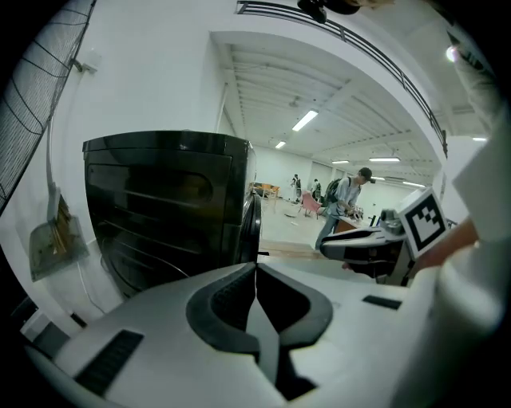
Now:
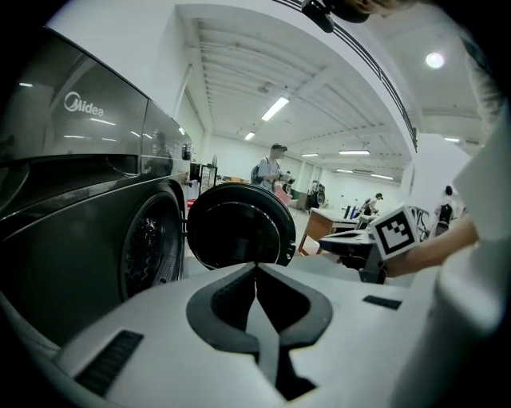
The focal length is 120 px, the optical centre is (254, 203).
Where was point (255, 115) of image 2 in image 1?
[286, 125]
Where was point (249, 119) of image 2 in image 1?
[280, 129]
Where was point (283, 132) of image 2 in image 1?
[313, 140]
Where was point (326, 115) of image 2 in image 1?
[355, 123]
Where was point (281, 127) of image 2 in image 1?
[311, 136]
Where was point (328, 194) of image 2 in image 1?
[359, 202]
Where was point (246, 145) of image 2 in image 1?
[277, 153]
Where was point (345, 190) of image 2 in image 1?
[377, 198]
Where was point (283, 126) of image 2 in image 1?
[313, 134]
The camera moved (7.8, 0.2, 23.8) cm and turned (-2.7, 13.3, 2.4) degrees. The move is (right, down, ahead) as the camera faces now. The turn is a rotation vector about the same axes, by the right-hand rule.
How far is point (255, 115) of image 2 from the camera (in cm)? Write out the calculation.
In image 1: (286, 125)
Lens distortion: too large to triangulate
Depth ≈ 339.1 cm
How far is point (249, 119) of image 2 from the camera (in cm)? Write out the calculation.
In image 1: (280, 129)
Lens distortion: too large to triangulate
Depth ≈ 374.1 cm
